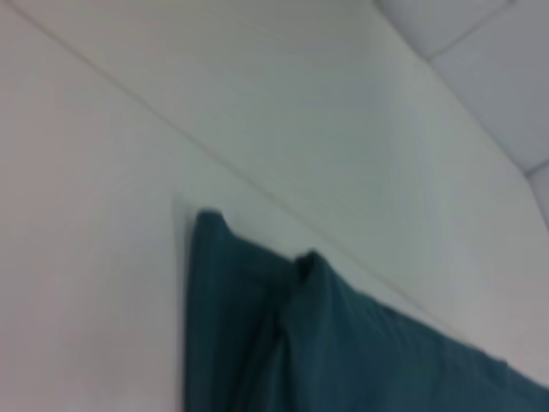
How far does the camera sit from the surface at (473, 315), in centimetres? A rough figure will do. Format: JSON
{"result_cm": 53}
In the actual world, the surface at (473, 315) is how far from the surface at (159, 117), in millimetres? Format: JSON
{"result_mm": 380}
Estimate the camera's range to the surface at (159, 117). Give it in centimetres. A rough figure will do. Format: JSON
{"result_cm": 31}
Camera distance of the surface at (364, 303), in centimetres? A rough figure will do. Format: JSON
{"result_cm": 38}
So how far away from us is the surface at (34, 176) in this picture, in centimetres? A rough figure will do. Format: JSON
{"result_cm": 23}
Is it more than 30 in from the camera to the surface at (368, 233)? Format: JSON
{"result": false}
